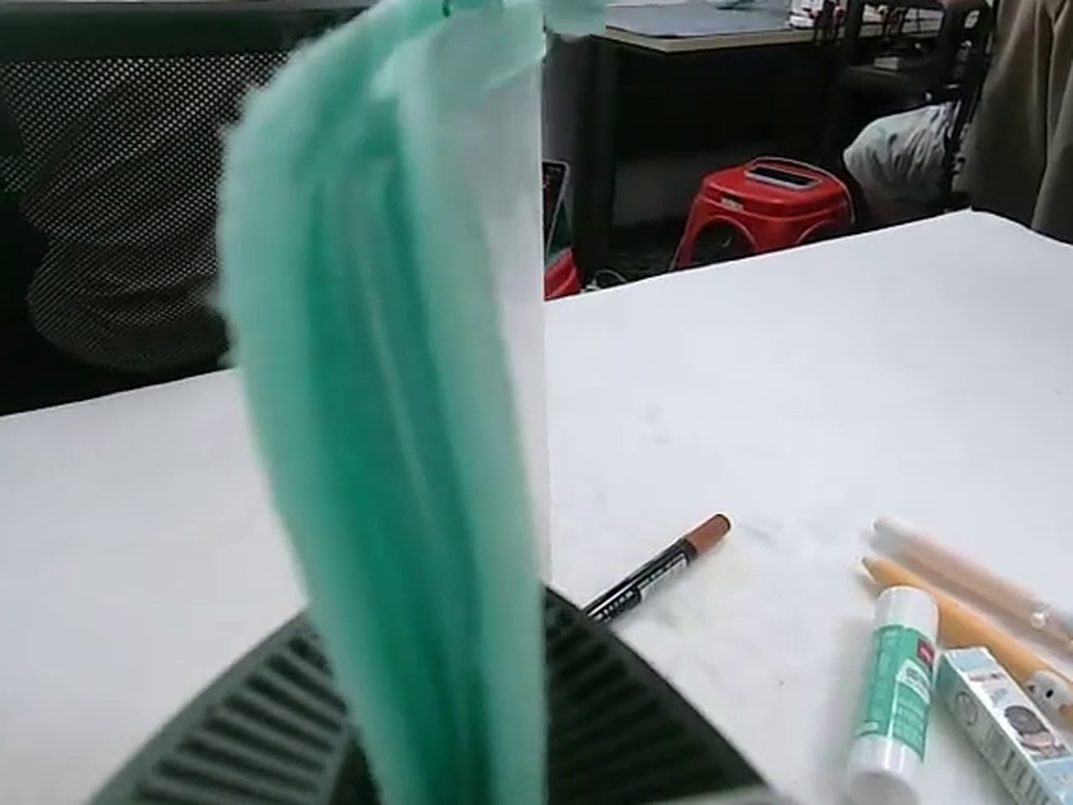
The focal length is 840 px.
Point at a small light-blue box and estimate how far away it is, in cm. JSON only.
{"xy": [1021, 749], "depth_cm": 23.8}
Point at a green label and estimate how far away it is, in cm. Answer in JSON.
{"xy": [890, 697], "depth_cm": 25.4}
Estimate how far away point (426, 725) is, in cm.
9.2
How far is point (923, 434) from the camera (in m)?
0.408
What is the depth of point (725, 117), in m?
2.007
